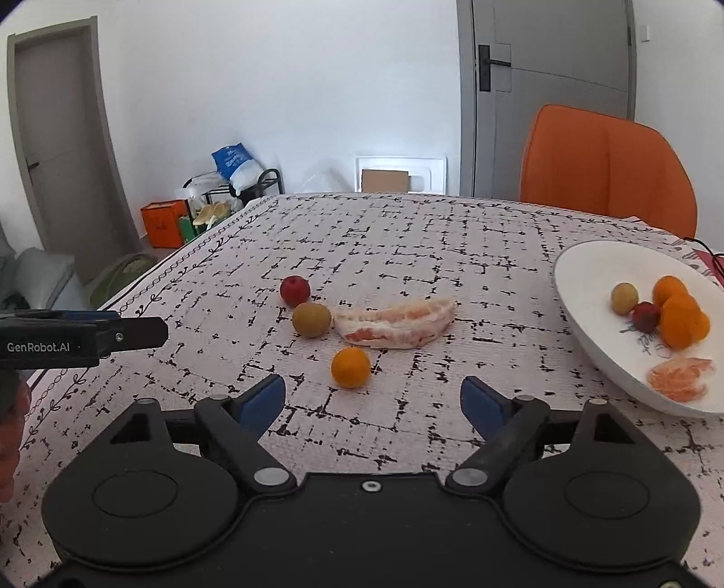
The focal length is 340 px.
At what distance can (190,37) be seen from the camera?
4.546 feet

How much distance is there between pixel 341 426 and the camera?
178 millimetres

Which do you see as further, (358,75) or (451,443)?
(358,75)

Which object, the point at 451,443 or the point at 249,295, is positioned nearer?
the point at 451,443

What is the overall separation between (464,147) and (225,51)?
147.7cm

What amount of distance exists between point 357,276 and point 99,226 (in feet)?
8.754

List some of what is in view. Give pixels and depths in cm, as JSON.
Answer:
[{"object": "white bowl", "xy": [584, 290], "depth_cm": 23.4}, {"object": "patterned desk", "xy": [407, 235], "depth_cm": 35.9}, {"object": "small orange", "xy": [351, 367], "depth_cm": 19.3}]

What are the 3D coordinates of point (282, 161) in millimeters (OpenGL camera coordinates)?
(-511, 785, -1783)

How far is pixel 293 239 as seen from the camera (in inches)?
14.86

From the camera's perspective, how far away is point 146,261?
2.067 meters

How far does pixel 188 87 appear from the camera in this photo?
1604 millimetres

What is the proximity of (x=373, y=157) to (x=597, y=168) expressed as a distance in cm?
122.6

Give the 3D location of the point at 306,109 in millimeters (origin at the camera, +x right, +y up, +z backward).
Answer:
(-349, 1007, -1574)

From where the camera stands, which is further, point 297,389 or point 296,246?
point 296,246

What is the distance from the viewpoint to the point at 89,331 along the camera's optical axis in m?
0.118

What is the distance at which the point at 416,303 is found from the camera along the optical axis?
0.241m

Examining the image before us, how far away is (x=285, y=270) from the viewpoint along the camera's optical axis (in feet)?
1.036

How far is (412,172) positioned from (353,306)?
1.501 meters
